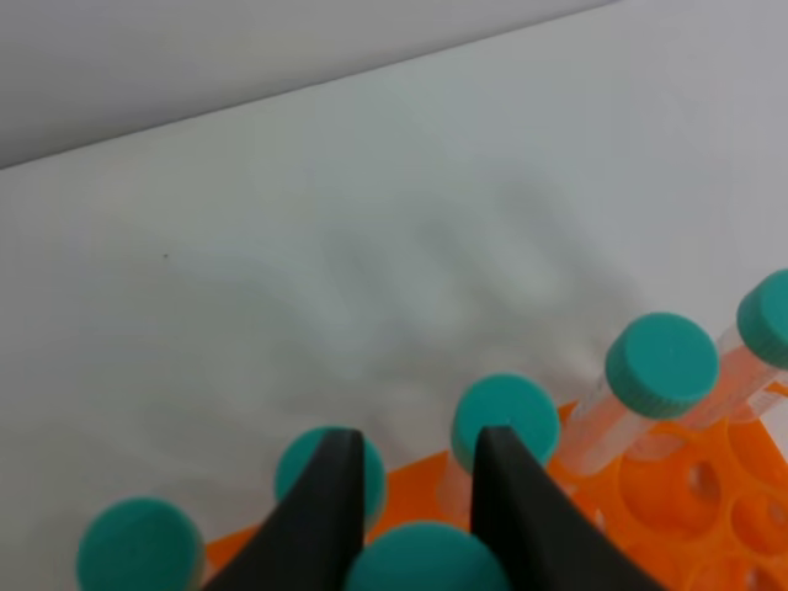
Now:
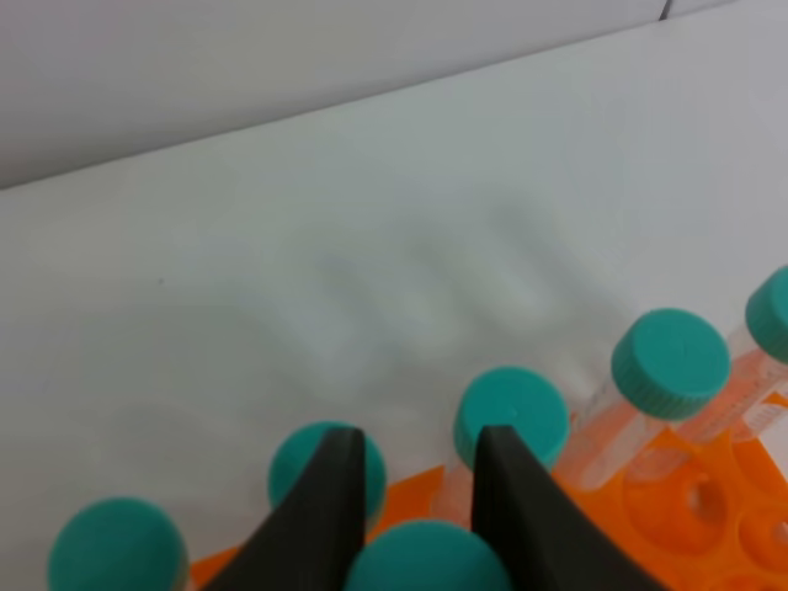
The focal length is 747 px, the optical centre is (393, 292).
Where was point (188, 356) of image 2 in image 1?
[205, 342]
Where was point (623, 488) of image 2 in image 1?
[621, 473]
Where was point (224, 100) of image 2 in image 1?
[236, 84]
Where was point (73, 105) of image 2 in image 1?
[88, 93]
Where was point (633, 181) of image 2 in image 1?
[642, 161]
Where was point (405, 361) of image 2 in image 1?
[414, 346]
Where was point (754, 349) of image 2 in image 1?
[745, 349]
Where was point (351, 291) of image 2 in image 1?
[361, 276]
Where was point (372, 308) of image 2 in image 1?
[382, 293]
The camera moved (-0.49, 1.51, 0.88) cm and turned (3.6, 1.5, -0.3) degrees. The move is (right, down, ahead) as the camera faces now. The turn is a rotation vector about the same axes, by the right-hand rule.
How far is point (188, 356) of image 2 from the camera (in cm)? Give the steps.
In image 1: (205, 342)
Lens distortion: small
Corrected for the turn = (205, 342) rotated by (-3.6, -1.5, 0.3) degrees = (182, 389)
Shift in y = 389 - 356 = 33 px
Pixels from centre = 389 - 292 = 97 px
Depth = (focal length × move down - pixels from centre × move ahead) / shift = (747 × 1.51 - 97 × 0.88) / 33 = (1127.97 - 85.36) / 33 = 1042.61 / 33 = 31.6 cm
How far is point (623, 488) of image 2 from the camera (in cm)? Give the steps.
In image 1: (621, 473)
Lens distortion: small
Corrected for the turn = (621, 473) rotated by (-3.6, -1.5, 0.3) degrees = (602, 523)
Shift in y = 523 - 488 = 35 px
Pixels from centre = 523 - 292 = 231 px
Depth = (focal length × move down - pixels from centre × move ahead) / shift = (747 × 1.51 - 231 × 0.88) / 35 = (1127.97 - 203.28) / 35 = 924.69 / 35 = 26.4 cm
